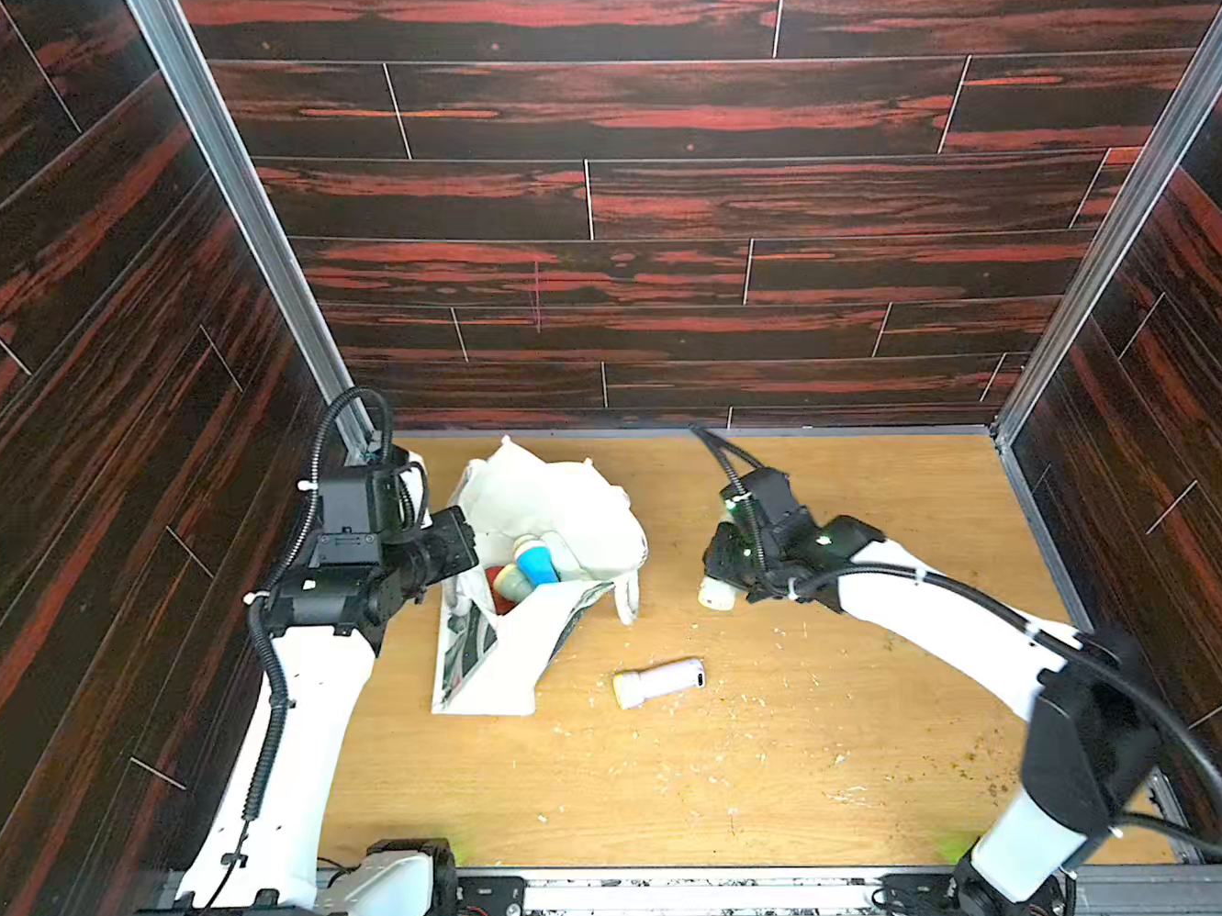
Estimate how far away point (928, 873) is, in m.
0.768
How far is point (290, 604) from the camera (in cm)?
50.4
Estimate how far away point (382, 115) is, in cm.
81.9
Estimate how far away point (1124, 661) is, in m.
0.461
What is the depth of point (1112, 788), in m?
0.457
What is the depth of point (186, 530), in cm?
80.5
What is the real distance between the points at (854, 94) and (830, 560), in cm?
58.1
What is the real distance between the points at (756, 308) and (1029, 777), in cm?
74.0
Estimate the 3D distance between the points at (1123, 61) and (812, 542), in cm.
70.3
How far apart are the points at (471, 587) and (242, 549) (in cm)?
40.9
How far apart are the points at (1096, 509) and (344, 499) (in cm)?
102.4
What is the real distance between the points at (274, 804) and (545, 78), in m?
0.783
